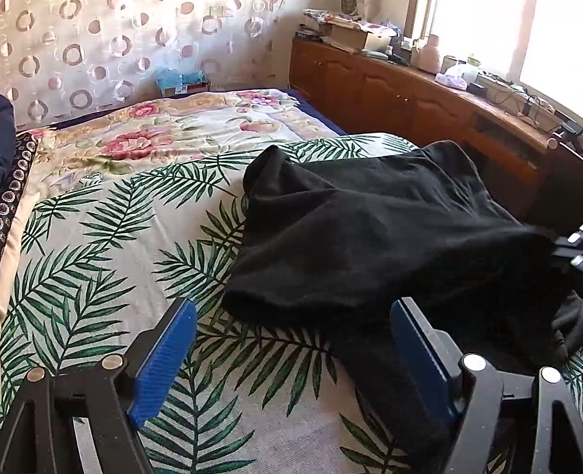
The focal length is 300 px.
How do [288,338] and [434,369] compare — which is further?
[288,338]

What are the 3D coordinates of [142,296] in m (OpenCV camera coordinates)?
(-0.104, 0.042, 0.187)

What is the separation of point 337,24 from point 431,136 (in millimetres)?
863

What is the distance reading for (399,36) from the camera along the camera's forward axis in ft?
4.501

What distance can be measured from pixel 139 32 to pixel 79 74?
1.418ft

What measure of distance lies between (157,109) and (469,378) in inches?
50.63

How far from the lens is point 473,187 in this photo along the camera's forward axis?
30.7 cm

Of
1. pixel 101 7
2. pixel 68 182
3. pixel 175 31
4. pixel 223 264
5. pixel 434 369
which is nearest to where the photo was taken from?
pixel 434 369

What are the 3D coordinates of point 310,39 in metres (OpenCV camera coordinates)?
(0.127, -1.296, 1.643)

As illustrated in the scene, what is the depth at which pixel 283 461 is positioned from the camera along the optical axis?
0.401ft

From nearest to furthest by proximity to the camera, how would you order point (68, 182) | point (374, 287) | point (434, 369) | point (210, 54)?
1. point (434, 369)
2. point (374, 287)
3. point (68, 182)
4. point (210, 54)

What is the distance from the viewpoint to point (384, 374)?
0.497ft

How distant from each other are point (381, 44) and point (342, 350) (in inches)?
67.28

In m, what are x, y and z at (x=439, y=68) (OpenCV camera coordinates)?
(0.761, -0.863, 1.208)

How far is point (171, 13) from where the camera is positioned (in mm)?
1273

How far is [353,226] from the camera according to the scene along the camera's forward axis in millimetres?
198

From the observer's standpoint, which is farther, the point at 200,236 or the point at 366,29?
the point at 366,29

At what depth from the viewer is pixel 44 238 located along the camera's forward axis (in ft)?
0.679

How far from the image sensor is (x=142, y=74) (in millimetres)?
1438

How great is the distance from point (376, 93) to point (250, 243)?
144.8 cm

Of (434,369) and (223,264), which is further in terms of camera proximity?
(223,264)

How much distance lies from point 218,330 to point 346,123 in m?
1.654

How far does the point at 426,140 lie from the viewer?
4.001 feet
